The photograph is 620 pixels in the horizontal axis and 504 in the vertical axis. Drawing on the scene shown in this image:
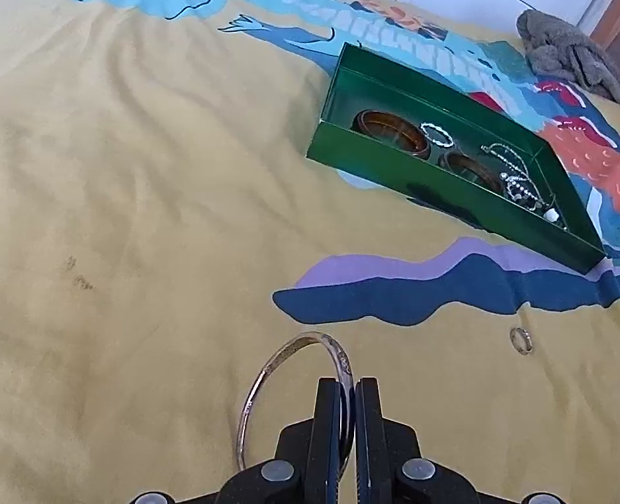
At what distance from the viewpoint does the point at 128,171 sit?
0.786 ft

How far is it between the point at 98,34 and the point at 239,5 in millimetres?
257

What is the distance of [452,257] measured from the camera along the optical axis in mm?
271

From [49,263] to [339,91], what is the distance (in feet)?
1.071

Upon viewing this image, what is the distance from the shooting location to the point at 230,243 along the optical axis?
0.757 ft

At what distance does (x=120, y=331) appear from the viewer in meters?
0.173

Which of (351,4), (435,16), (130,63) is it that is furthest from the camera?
(435,16)

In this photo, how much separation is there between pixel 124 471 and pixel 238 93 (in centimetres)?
30.5

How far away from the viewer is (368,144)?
11.34 inches

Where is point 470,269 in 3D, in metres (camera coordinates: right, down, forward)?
(0.112, 0.011, 0.268)

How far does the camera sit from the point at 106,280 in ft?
0.612

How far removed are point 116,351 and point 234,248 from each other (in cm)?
9.0

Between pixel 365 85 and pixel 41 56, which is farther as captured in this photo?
pixel 365 85

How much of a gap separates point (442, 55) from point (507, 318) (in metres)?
0.596

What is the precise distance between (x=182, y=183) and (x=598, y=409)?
1.068 ft

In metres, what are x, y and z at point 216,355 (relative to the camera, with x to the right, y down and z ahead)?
(-0.044, 0.047, 0.183)

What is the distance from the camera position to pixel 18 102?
9.95 inches

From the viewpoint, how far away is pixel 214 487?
14.1cm

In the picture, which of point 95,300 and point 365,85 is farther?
point 365,85

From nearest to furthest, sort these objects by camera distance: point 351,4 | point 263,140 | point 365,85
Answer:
point 263,140 → point 365,85 → point 351,4

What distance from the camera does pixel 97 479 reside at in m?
0.126

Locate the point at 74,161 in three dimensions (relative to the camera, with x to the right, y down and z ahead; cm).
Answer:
(-15.4, -6.1, 22.9)

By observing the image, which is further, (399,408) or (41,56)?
(41,56)
